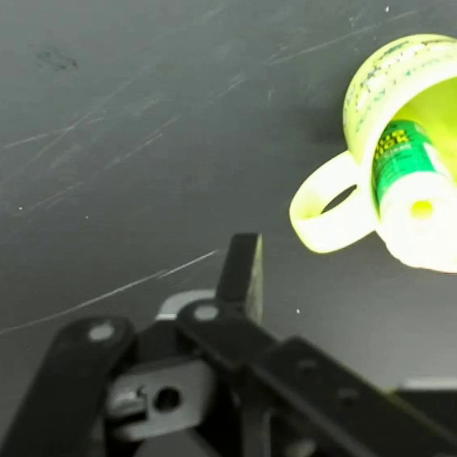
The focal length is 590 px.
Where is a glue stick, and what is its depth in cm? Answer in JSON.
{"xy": [426, 229], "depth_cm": 21.2}
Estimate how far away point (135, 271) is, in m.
0.346
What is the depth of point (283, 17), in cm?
29.5
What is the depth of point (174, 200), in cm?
33.0
